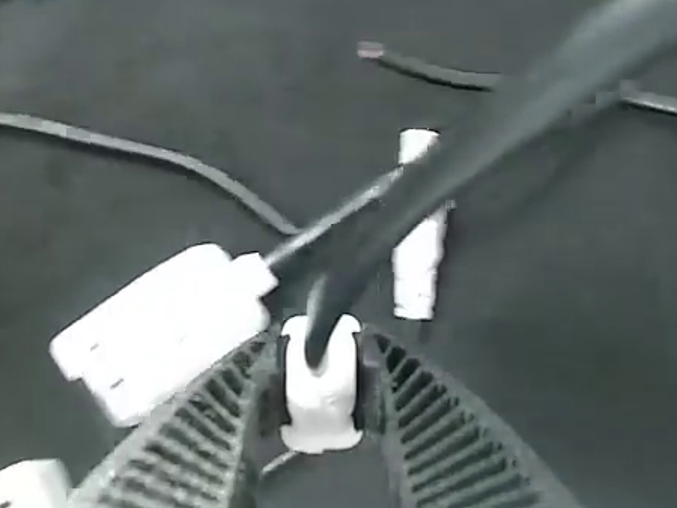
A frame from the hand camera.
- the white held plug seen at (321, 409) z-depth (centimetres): 12.1
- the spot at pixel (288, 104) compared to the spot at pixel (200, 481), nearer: spot at pixel (200, 481)
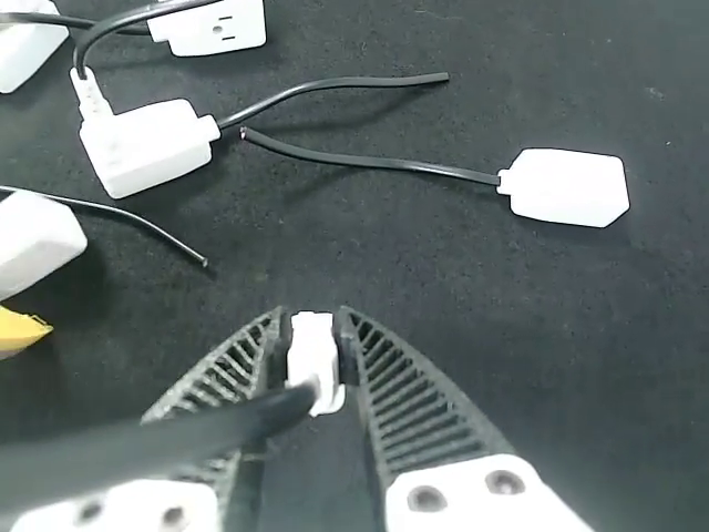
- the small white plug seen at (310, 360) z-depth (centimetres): 12.0
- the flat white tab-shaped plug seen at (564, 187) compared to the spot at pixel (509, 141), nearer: flat white tab-shaped plug seen at (564, 187)
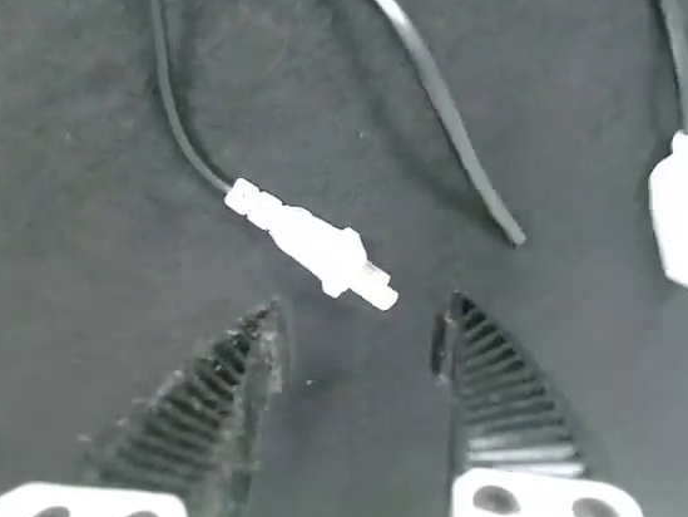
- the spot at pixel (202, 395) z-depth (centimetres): 9.9
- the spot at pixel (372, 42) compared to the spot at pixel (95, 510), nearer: spot at pixel (95, 510)
